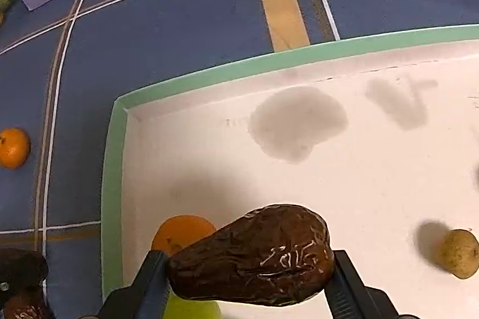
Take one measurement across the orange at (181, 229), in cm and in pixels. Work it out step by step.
Real span ≈ 3.2 cm
Edge pixels: (151, 246), (204, 218)
Span in the image = √((204 - 151)² + (246 - 218)²) = 60 px
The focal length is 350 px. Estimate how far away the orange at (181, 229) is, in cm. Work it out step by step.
Distance = focal length · real span / span in the image = 350 · 3.2 / 60 = 18.7 cm
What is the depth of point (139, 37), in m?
0.272
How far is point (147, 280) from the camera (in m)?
0.092
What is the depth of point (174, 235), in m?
0.171
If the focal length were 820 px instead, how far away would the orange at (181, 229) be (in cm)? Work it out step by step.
Distance = focal length · real span / span in the image = 820 · 3.2 / 60 = 43.7 cm
